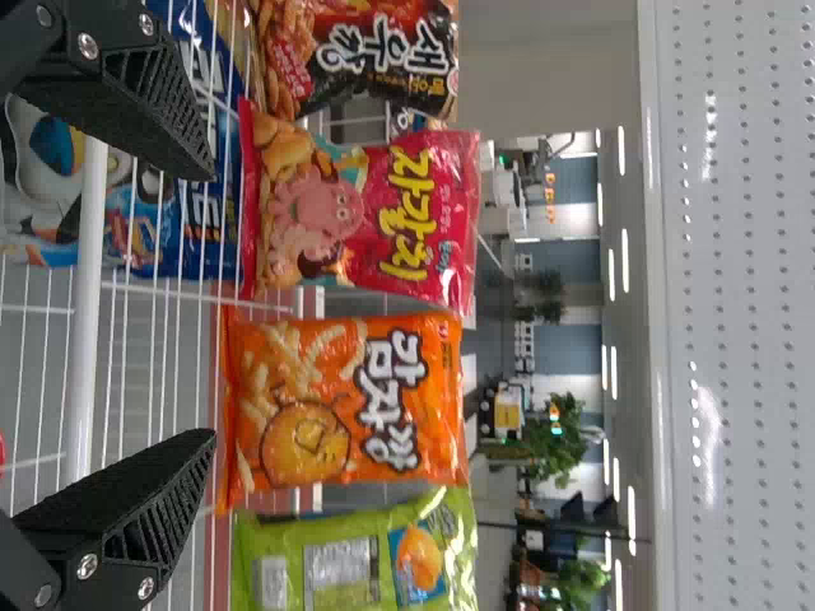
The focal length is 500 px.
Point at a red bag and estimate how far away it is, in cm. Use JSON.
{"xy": [372, 217], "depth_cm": 43.0}
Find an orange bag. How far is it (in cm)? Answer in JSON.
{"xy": [340, 400], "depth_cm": 41.5}
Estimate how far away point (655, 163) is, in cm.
44.1
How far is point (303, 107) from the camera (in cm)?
45.5
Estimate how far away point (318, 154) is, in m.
0.416
